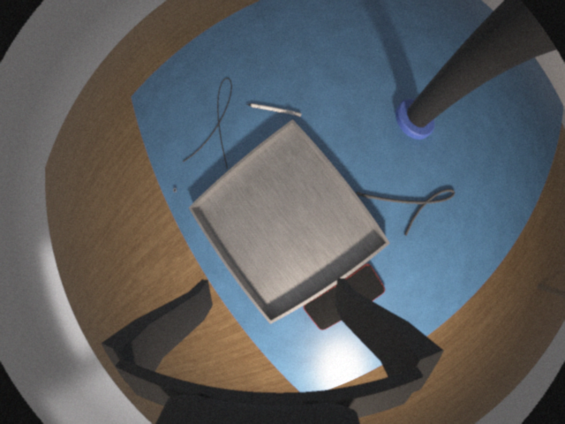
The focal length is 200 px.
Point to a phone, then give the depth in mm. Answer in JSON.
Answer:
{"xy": [325, 300], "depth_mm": 347}

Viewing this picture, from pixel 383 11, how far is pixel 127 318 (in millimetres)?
2917

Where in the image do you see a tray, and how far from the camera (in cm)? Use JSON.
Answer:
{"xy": [287, 223], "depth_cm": 36.7}

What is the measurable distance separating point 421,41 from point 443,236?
1.771ft

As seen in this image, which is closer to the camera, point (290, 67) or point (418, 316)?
point (418, 316)

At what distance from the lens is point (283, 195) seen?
1.212 feet

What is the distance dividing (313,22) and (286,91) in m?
0.27

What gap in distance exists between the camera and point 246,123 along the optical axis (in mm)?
388

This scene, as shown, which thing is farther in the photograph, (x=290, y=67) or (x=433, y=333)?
(x=433, y=333)

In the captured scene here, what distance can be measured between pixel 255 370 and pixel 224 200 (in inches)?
60.20

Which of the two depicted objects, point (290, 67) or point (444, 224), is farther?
point (290, 67)

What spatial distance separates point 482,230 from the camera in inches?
11.46

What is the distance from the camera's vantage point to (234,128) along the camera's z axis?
0.39 meters

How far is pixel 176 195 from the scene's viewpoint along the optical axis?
416 mm

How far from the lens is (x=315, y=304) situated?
0.35m

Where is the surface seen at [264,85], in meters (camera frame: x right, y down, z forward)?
(-0.041, -0.286, 0.384)

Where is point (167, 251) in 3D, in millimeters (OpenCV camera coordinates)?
(-899, 307, 1349)

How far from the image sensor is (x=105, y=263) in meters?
1.53

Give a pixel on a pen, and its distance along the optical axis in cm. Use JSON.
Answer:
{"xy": [274, 109], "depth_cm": 37.2}

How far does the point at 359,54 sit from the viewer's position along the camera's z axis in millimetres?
346
